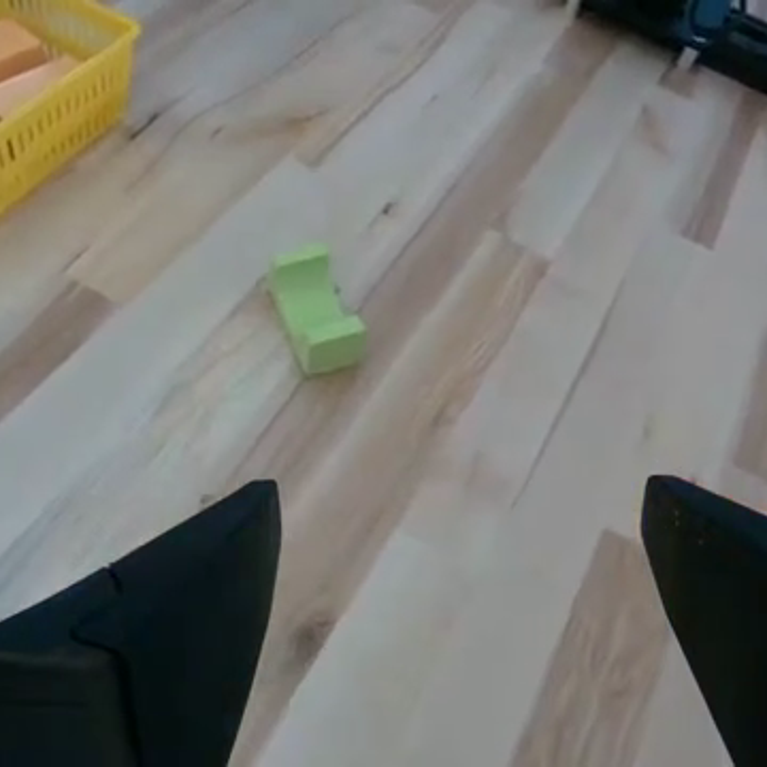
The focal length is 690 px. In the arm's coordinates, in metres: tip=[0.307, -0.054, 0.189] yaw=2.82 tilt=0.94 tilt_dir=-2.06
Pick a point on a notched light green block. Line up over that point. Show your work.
Notched light green block: pixel (314, 314)
Spot straight below the gripper: (315, 706)
Offset right in the image ≈ -0.014 m
Offset up in the image ≈ 0.182 m
Image right, in the arm's axes = (cos(yaw), sin(yaw)) = (cos(2.82), sin(2.82)) = (-0.949, 0.316)
Image up, in the arm's axes = (-sin(yaw), cos(yaw)) = (-0.316, -0.949)
Move = offset right · image right + offset up · image up = -0.014 · (-0.949, 0.316) + 0.182 · (-0.316, -0.949) = (-0.044, -0.177) m
Target = tip + move = (0.307, -0.054) + (-0.044, -0.177) = (0.263, -0.231) m
Length of the move = √((-0.044)² + (-0.177)²) = 0.182 m
Lined up already (within 0.02 m)? 0.182 ≥ 0.02, so no
